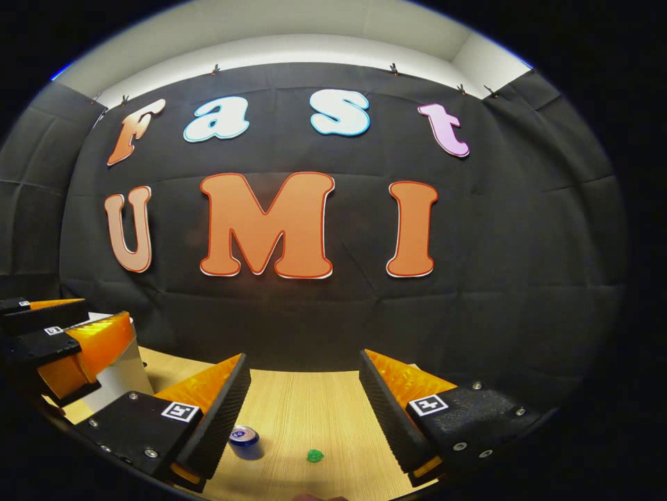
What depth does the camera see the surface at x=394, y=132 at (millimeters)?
Approximately 593 mm

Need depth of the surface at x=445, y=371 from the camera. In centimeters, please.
Approximately 65.9 cm

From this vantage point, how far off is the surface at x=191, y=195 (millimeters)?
Approximately 514 mm

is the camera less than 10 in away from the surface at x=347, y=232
No

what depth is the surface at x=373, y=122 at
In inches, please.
Approximately 23.0 in

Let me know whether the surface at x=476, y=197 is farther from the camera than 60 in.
No

